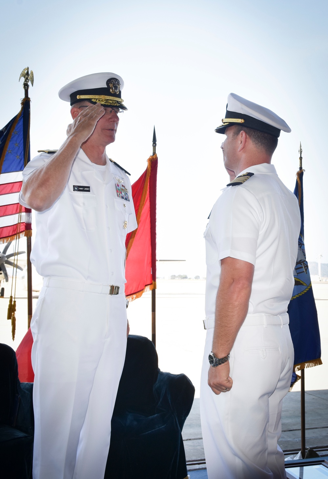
Identify whichever of the blue navy flag located at (302, 301) and the white combination cap located at (251, 116) lies farther from the camera.
Answer:
The blue navy flag
How far into the scene is the red flag located at (142, 235), counting from the camera?
Answer:
~12.5 ft
Longest side of the white combination cap located at (251, 116) — how long?
Answer:
~0.9 ft
what is distance of the black cap band located at (248, 124) to the camera
Answer:
~7.3 ft
